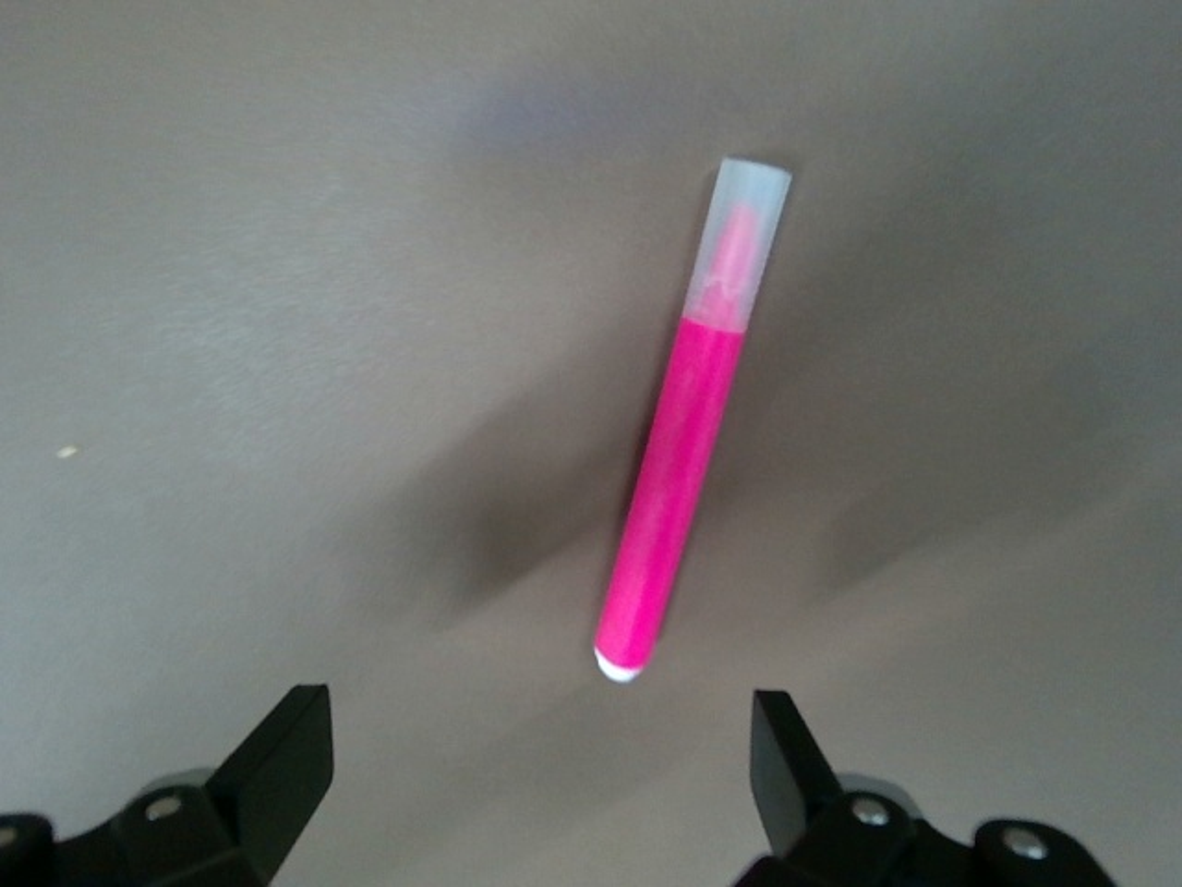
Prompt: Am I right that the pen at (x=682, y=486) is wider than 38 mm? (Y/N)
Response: N

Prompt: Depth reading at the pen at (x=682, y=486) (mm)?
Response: 176 mm

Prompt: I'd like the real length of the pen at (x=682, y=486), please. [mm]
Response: 134 mm

